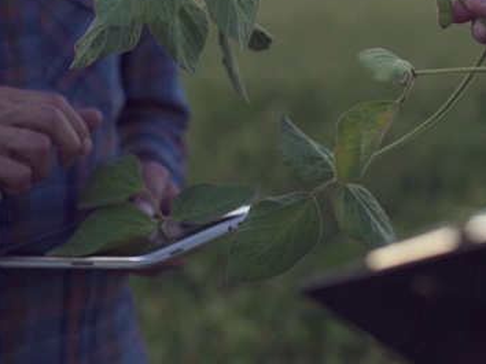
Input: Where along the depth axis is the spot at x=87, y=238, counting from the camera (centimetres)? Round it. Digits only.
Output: 136
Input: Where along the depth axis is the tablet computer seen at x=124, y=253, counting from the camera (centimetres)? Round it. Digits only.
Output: 134
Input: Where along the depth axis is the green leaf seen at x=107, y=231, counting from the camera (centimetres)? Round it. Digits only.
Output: 136
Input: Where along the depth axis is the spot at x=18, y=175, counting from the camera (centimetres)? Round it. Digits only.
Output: 141
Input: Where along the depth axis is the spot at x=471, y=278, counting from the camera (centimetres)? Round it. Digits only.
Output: 89
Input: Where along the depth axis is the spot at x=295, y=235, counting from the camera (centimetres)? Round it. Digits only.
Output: 111
